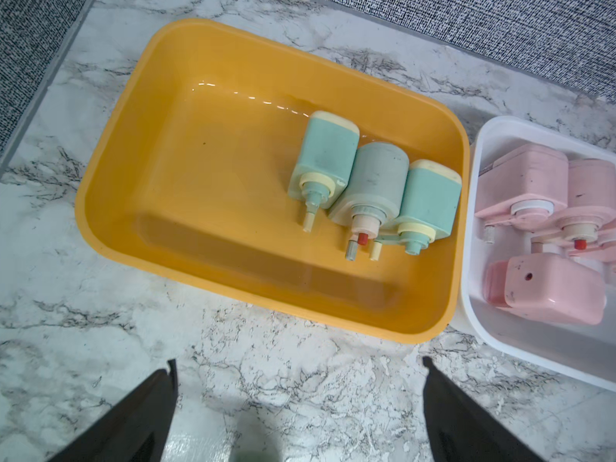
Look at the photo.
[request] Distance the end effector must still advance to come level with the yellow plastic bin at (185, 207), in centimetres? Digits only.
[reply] 21.1
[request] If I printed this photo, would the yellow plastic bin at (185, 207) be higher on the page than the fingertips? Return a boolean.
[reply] True
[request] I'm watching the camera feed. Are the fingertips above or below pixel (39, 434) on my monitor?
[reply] Above
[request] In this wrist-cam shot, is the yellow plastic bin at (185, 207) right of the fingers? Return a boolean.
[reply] False
